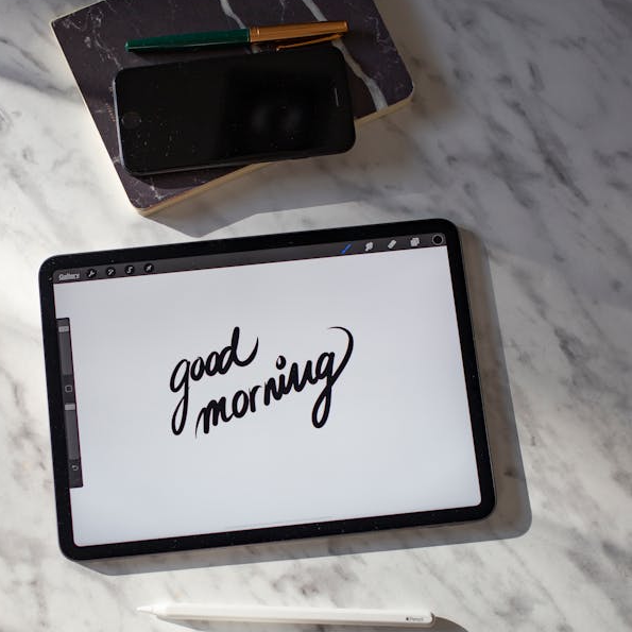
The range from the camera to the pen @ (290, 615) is 72.5 cm.
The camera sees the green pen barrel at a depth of 74.4 cm.
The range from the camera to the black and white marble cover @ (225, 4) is 75.7 cm.
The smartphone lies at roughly 74.2 cm from the camera.
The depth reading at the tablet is 73.6 cm.
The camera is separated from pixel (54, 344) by 74.1 cm.
